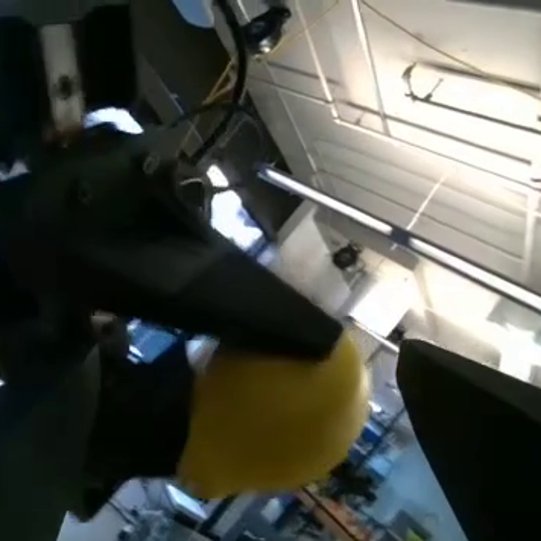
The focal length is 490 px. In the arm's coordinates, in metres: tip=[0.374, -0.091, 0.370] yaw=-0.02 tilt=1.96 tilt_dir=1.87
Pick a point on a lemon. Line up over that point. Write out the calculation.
Lemon: at (272, 411)
Going straight down, the gripper lands at: (259, 356)
Error right in the picture ≈ 0.010 m
Error up in the picture ≈ 0.000 m
Picture right, in the arm's axes = (cos(yaw), sin(yaw)) = (cos(-0.02), sin(-0.02)) = (1.000, -0.020)
Picture up, in the arm's axes = (-sin(yaw), cos(yaw)) = (0.020, 1.000)
Move = error right × picture right + error up × picture up = 0.010 × (1.000, -0.020) + 0.000 × (0.020, 1.000) = (0.010, 0.000) m
Target = tip + move = (0.374, -0.091) + (0.010, 0.000) = (0.384, -0.091) m
Length of the move = √(0.010² + 0.000²) = 0.010 m
Already lined up (within 0.02 m)? 0.010 < 0.02, so yes
